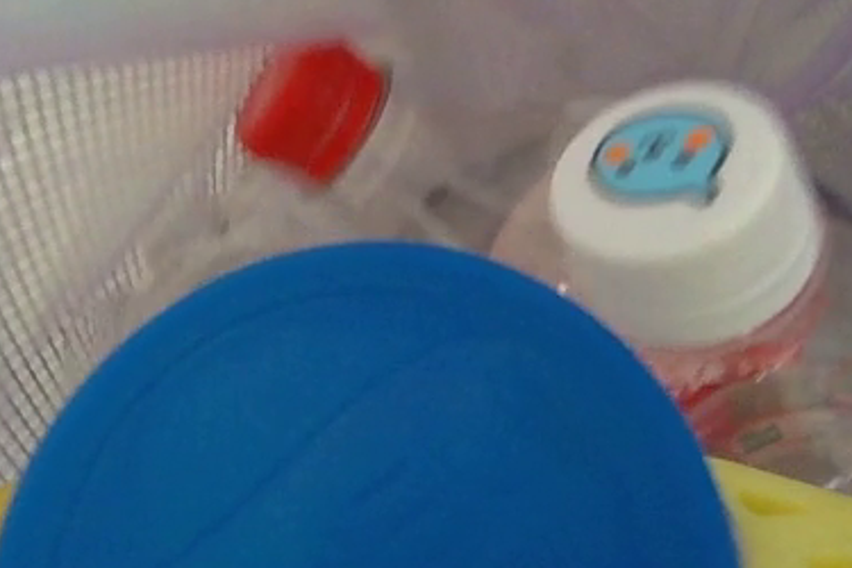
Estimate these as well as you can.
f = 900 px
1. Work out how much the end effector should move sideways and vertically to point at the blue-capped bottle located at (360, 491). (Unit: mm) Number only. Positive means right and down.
-4, -25
